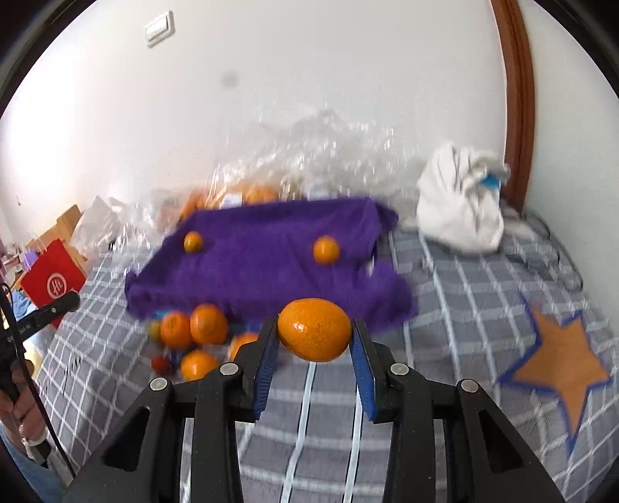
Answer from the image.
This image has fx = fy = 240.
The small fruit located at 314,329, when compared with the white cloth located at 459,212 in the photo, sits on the left.
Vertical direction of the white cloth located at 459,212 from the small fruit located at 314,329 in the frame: up
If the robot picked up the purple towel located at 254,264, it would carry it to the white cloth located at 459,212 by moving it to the right in the frame.
